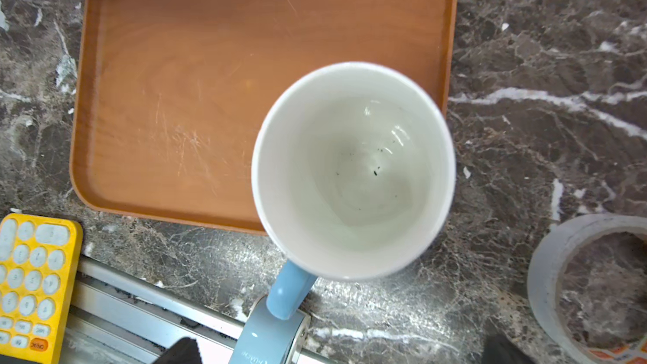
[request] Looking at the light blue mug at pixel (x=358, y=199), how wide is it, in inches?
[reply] 3.2in
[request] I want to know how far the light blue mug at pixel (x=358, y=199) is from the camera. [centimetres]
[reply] 21.6cm
